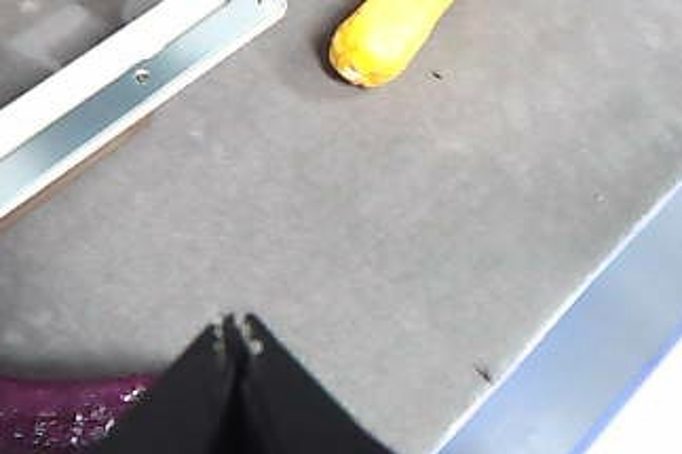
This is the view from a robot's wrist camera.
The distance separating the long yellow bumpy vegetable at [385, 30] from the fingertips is 15.2 inches.
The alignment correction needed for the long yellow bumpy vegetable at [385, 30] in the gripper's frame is 3.0 inches right and 1.6 inches down.
